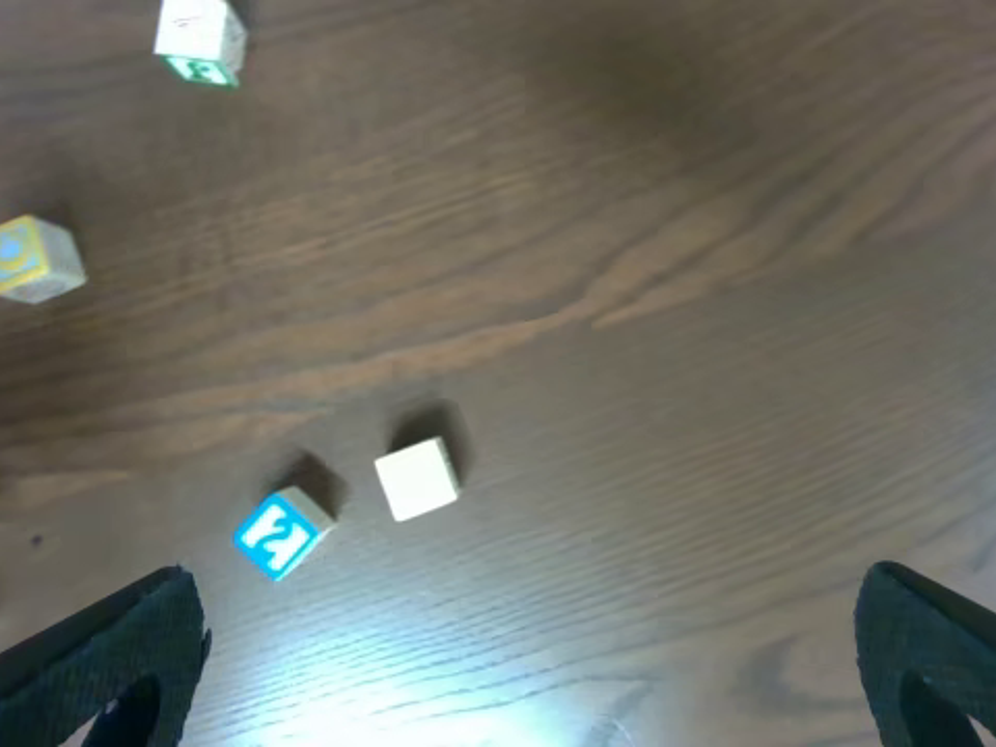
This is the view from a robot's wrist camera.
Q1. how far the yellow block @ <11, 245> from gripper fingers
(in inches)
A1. 13.2 inches

